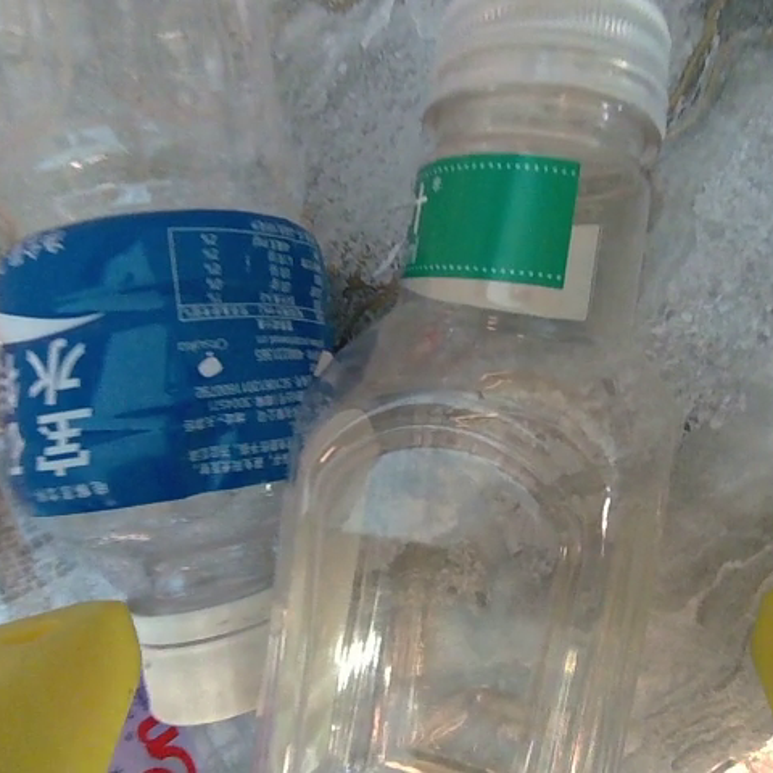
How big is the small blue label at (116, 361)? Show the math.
Actual span ≈ 5.6 cm
Opposite edges: (0, 377), (329, 334)
Apparent span = √((329 − 0)² + (377 − 334)²) = 332 px
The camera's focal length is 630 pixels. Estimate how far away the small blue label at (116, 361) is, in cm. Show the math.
Distance = focal length × actual span / apparent span = 630 × 5.6 / 332 = 10.6 cm
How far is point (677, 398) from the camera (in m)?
0.129
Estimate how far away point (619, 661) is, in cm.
13.2
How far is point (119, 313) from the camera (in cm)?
9.8
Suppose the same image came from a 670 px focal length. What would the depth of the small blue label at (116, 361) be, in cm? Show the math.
Distance = focal length × actual span / apparent span = 670 × 5.6 / 332 = 11.3 cm
